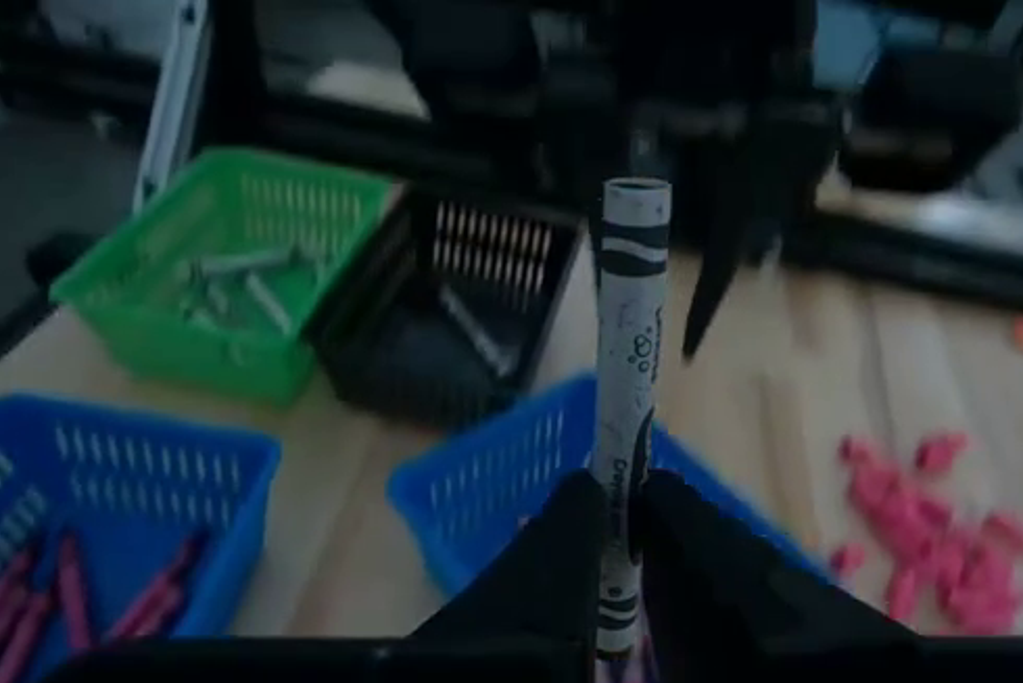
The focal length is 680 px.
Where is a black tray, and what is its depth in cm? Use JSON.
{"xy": [489, 247], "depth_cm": 43.1}
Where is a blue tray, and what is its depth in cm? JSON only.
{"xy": [140, 479], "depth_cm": 27.7}
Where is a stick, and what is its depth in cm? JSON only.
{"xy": [637, 199], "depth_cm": 8.4}
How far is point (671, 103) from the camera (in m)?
0.219
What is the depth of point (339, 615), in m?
0.278
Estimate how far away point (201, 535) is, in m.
0.284
